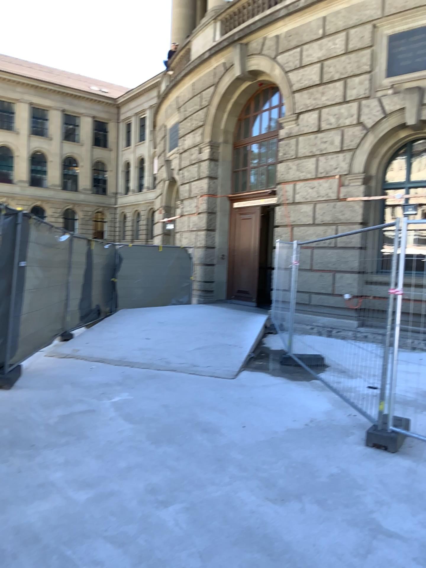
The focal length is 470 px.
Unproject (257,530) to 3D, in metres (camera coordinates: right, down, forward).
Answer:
(0.24, 1.39, 2.64)

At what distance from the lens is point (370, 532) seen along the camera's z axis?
2.70 metres

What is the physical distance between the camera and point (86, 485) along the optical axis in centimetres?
304

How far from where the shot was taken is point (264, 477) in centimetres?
333

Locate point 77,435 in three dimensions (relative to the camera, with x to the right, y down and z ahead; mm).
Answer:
(-1129, 1264, 3912)

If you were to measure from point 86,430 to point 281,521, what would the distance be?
1.96m

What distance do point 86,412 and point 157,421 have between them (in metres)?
0.71

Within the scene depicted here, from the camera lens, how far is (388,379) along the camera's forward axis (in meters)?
4.12

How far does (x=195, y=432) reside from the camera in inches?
162

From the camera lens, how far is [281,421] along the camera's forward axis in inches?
180

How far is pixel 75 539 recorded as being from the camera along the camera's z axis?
247cm

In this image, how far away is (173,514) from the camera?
9.04 feet

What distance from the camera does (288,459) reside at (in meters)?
3.67

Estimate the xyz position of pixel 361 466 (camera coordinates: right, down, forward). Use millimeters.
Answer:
(1136, 1412, 3629)
